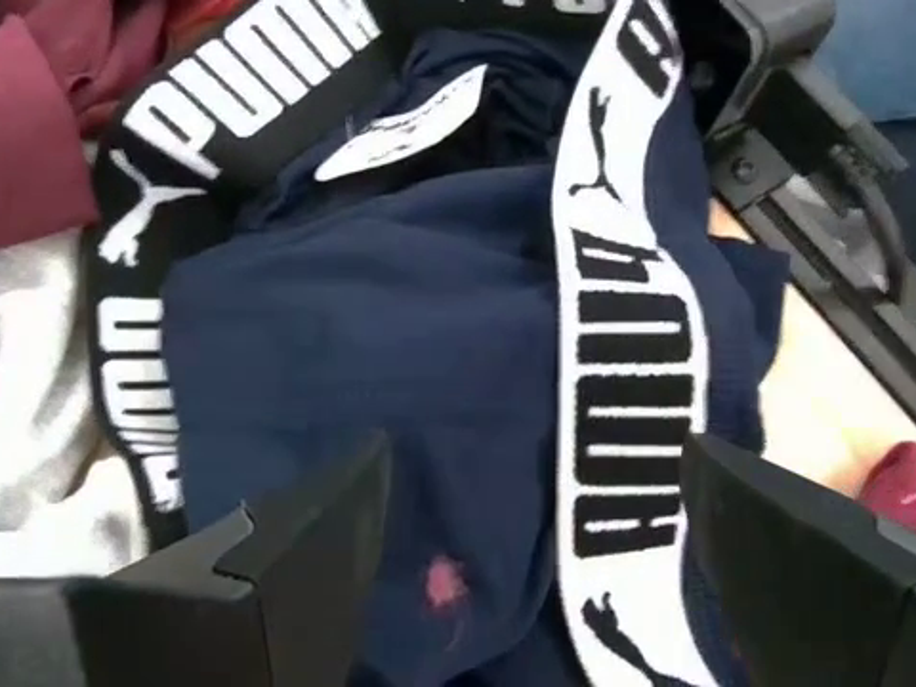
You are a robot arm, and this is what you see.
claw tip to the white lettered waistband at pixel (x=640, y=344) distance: 0.035 metres.
